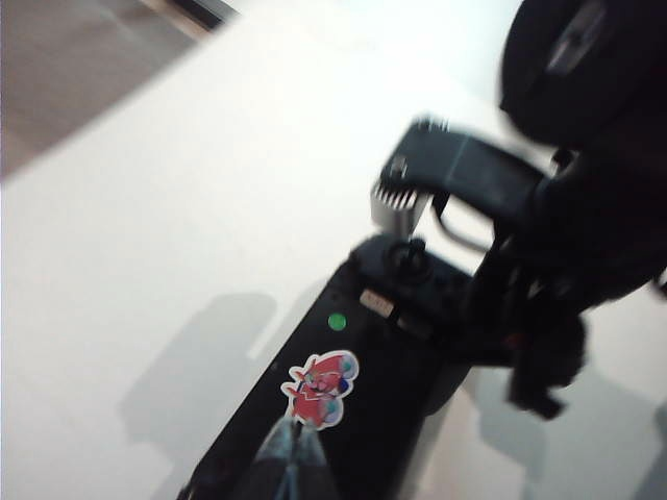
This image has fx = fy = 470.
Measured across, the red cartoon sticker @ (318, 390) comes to 30 millimetres.
